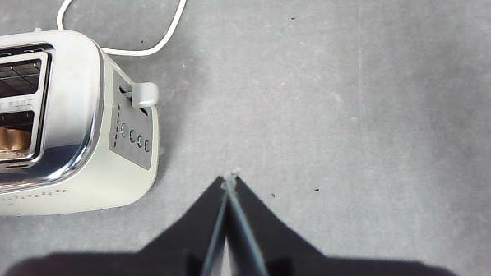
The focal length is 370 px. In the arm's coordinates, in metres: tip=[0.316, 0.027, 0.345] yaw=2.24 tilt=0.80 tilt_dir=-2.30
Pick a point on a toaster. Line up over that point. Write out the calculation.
Toaster: pixel (48, 121)
Where the gripper would land: (277, 247)
Offset right in the image ≈ -0.189 m
Offset up in the image ≈ 0.090 m
Image right, in the arm's axes = (cos(yaw), sin(yaw)) = (cos(2.24), sin(2.24)) = (-0.620, 0.784)
Image up, in the arm's axes = (-sin(yaw), cos(yaw)) = (-0.784, -0.620)
Move = offset right · image right + offset up · image up = -0.189 · (-0.620, 0.784) + 0.090 · (-0.784, -0.620) = (0.047, -0.204) m
New position = tip + move = (0.316, 0.027) + (0.047, -0.204) = (0.363, -0.177) m
Distance to move = √(0.047² + (-0.204)²) = 0.209 m
Already lined up (within 0.02 m)? 0.209 ≥ 0.02, so no
